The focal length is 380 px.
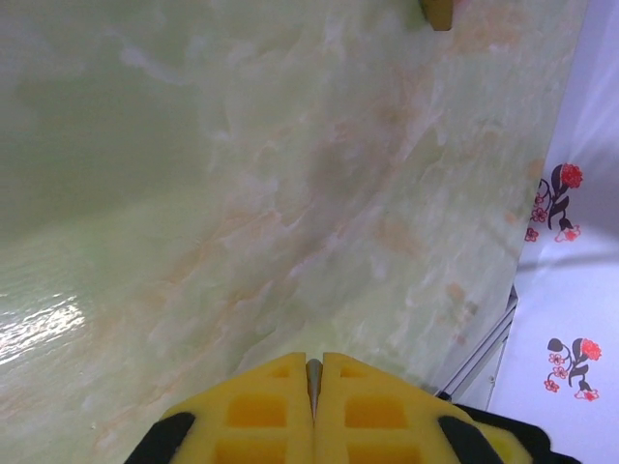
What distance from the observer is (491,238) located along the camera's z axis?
1.265 feet

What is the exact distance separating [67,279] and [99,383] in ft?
0.13

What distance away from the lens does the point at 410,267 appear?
269mm

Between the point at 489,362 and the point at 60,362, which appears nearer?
the point at 60,362

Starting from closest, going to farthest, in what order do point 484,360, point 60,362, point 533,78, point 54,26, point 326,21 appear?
point 54,26 < point 60,362 < point 326,21 < point 533,78 < point 484,360

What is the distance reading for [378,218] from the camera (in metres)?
0.22

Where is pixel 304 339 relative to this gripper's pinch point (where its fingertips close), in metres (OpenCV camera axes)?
(-0.004, 0.028, 0.109)

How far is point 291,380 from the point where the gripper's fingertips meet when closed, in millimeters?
19

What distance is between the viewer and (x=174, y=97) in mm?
115

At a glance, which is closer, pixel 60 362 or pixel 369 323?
pixel 60 362

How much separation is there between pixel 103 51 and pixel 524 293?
608mm

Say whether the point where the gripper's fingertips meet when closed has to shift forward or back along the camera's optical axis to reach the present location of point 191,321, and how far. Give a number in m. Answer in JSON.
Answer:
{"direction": "forward", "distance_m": 0.051}

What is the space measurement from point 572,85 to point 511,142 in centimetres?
18.3

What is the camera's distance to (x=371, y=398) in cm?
7.1

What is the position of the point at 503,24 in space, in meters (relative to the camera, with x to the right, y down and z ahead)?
(0.132, -0.141, 0.256)

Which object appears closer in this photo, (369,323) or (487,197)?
(369,323)

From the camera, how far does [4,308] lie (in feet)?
0.33

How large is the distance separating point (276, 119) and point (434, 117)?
0.12 metres

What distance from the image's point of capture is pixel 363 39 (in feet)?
0.54

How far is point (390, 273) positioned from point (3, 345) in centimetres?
20.1

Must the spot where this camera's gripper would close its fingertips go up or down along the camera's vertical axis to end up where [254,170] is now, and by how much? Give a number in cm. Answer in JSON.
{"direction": "up", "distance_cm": 5.3}

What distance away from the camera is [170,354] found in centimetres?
14.4

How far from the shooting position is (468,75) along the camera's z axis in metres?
0.24

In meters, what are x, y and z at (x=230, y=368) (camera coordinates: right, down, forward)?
(-0.035, 0.062, 0.170)

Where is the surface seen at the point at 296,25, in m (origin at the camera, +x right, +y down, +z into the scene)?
(-0.005, -0.075, 0.138)

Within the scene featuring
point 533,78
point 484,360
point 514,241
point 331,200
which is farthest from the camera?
point 484,360

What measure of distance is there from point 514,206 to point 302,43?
349mm
